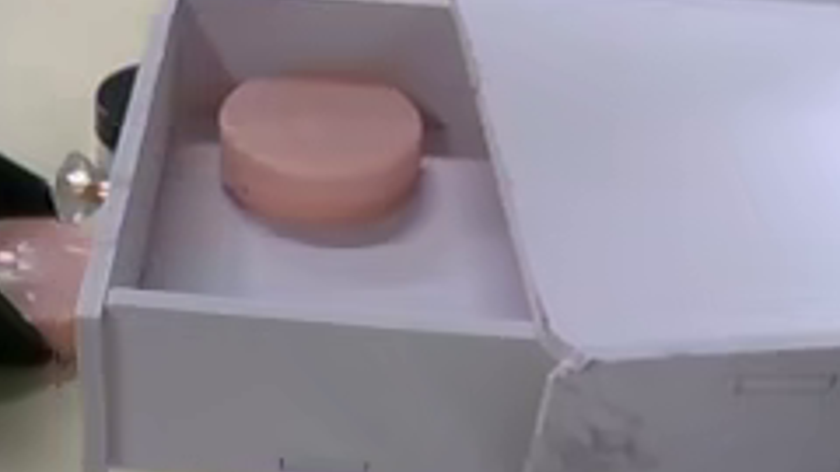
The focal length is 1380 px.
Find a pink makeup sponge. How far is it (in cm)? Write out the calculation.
Pixel: (316, 152)
Opposite edges: (222, 152), (421, 152)
Apparent size = 421 − 222 = 199 px
Physical size ≈ 5.0 cm
Depth = focal length × physical size ÷ apparent size = 1380 × 5.0 ÷ 199 = 34.7 cm
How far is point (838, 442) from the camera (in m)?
0.270
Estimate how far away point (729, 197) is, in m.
0.289
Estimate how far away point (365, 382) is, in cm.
27.7
